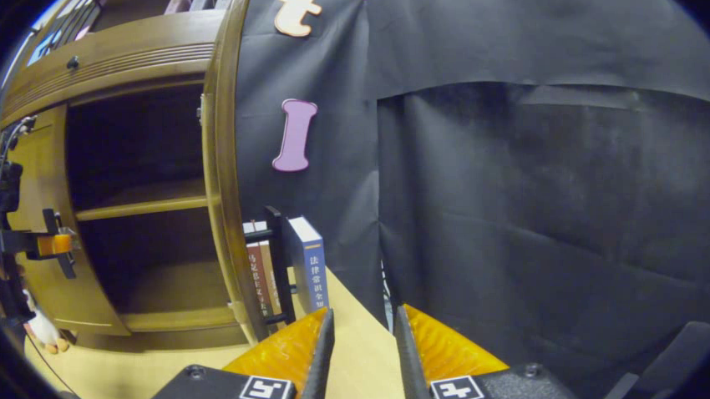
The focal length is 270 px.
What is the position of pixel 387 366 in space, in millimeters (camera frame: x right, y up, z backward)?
(66, -393, -454)

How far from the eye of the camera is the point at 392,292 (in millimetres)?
1249

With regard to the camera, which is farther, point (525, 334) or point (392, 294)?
point (392, 294)

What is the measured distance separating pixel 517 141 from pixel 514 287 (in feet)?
1.496

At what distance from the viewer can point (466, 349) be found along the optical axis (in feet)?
0.272

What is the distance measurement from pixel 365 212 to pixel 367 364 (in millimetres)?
865

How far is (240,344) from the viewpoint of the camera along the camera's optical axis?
511 millimetres

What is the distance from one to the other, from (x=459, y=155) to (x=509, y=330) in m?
0.645

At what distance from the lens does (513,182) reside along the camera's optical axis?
591 millimetres

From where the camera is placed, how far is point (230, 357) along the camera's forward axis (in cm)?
46.1

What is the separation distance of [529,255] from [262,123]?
1074 millimetres

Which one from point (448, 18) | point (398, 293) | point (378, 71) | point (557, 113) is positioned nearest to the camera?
point (557, 113)

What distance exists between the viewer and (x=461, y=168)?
2.396 feet

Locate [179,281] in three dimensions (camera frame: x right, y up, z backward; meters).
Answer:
(-0.496, -0.256, -0.601)

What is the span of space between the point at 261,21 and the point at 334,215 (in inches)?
42.81

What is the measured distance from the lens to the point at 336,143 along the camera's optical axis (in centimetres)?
115.7

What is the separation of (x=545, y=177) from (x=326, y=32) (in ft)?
3.630

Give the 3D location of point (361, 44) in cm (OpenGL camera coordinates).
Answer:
(2.3, 84.1, -108.4)

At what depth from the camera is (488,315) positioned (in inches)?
28.25

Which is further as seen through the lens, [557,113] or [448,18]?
[448,18]

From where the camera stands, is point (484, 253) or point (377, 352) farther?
point (484, 253)

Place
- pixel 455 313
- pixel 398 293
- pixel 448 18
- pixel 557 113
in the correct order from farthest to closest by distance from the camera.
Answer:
pixel 398 293 > pixel 455 313 > pixel 448 18 > pixel 557 113

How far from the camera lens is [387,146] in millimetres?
1096
